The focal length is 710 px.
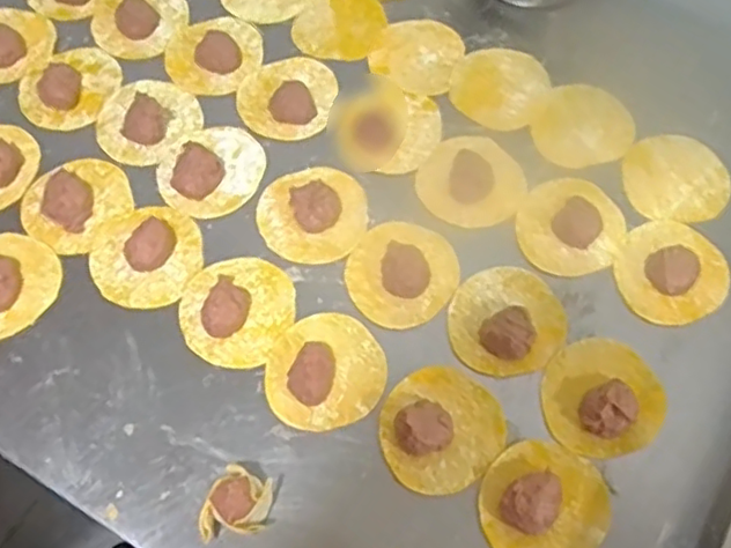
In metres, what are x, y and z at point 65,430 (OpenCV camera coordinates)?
(-0.200, 0.105, 0.490)

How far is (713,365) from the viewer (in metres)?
0.483

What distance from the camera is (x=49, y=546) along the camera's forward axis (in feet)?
3.691

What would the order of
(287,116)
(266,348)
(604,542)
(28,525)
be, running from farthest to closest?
(28,525) → (287,116) → (266,348) → (604,542)

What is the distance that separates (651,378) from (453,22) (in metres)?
0.355

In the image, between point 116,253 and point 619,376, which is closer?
point 619,376

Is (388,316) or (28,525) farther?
(28,525)

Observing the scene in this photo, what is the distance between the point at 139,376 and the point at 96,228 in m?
0.127

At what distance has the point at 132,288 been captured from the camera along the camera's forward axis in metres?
0.533

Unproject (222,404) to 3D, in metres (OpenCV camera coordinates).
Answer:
(-0.096, 0.088, 0.490)

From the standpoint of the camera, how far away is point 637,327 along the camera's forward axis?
1.633 feet

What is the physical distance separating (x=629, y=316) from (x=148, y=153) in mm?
394

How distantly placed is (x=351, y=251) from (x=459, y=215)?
8.7cm

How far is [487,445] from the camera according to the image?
46.9cm

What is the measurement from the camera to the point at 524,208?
21.06 inches

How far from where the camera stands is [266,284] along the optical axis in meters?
0.528

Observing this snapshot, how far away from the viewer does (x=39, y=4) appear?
0.647 meters

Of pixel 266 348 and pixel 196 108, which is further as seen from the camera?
pixel 196 108

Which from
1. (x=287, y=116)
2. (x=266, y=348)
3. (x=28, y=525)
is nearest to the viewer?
(x=266, y=348)

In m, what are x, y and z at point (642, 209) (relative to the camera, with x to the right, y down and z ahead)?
(0.211, -0.049, 0.533)

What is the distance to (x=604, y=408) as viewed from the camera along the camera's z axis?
457 millimetres

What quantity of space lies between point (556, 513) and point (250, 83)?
1.359 feet

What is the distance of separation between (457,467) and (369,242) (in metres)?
0.176
